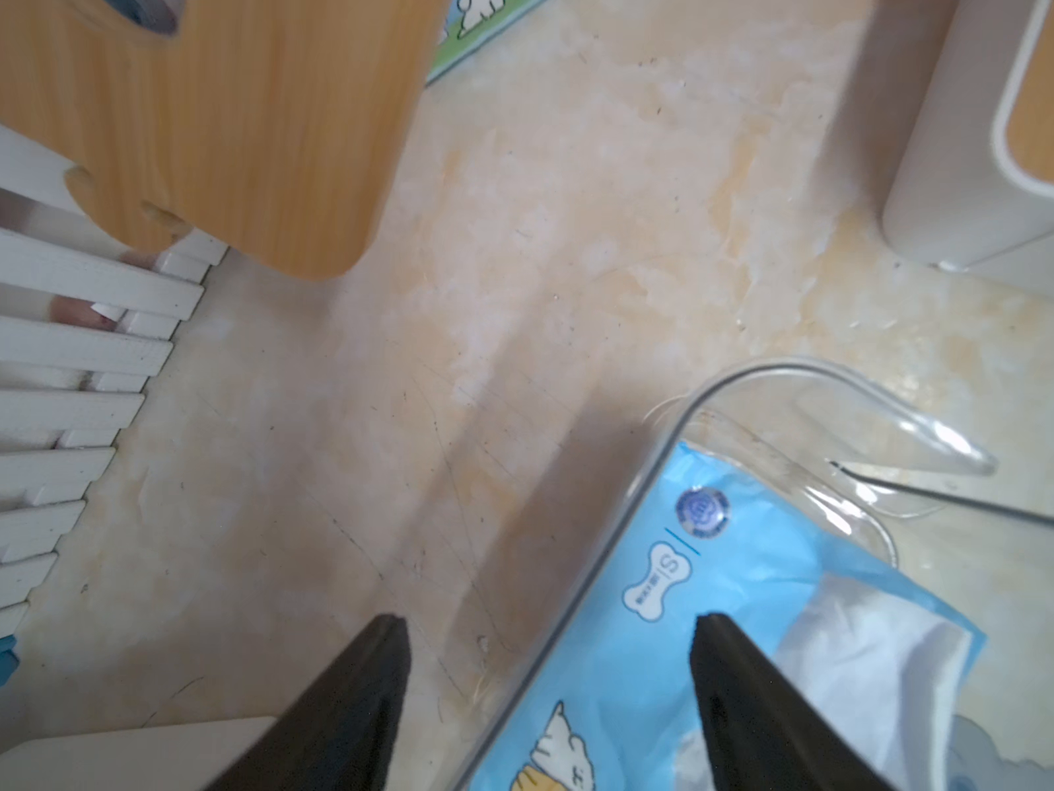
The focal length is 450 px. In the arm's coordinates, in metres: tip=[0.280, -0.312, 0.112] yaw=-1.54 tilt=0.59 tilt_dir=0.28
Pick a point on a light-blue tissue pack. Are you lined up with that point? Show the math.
Light-blue tissue pack: at (601, 720)
Spot straight below the gripper: (583, 538)
Error right in the image ≈ 0.009 m
Error up in the image ≈ -0.037 m
Image right, in the arm's axes = (cos(yaw), sin(yaw)) = (cos(-1.54), sin(-1.54)) = (0.031, -1.000)
Image up, in the arm's axes = (-sin(yaw), cos(yaw)) = (1.000, 0.031)
Move = error right × image right + error up × image up = 0.009 × (0.031, -1.000) + (-0.037) × (1.000, 0.031) = (-0.037, -0.010) m
Goal = tip + move = (0.280, -0.312) + (-0.037, -0.010) = (0.243, -0.322) m
Distance to move = √((-0.037)² + (-0.010)²) = 0.038 m
Lined up (within 0.02 m)? 0.038 ≥ 0.02, so no
